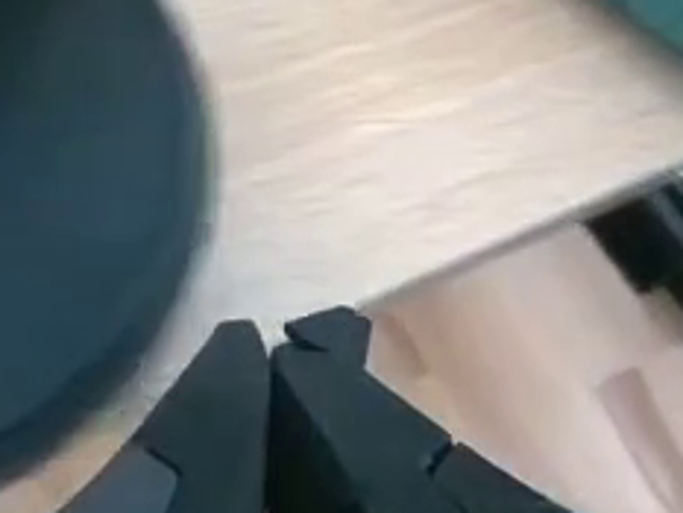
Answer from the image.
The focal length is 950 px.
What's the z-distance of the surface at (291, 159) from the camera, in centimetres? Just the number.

16.4

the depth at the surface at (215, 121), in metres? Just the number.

0.163

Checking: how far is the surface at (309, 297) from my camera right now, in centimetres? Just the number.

15.8

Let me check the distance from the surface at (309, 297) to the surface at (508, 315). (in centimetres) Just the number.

18.8

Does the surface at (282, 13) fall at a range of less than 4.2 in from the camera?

No.

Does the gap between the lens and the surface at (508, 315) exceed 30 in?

No.

